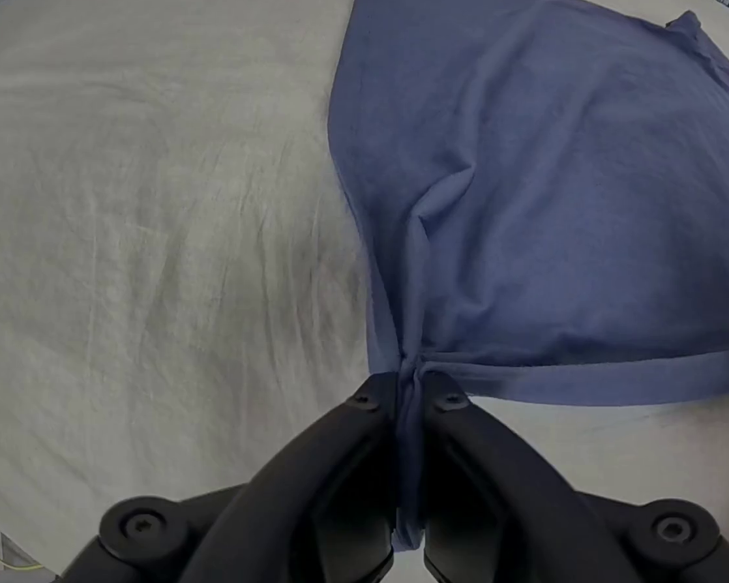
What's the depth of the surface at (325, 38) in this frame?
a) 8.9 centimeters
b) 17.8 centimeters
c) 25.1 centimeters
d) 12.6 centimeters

c

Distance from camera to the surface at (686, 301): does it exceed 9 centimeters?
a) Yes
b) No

a

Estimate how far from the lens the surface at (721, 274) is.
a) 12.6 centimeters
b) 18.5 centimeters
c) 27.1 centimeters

b

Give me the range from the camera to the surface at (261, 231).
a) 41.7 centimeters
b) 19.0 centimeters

b

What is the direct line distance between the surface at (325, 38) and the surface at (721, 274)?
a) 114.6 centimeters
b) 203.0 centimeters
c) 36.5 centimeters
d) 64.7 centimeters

c

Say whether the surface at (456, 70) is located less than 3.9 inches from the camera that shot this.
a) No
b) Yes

a

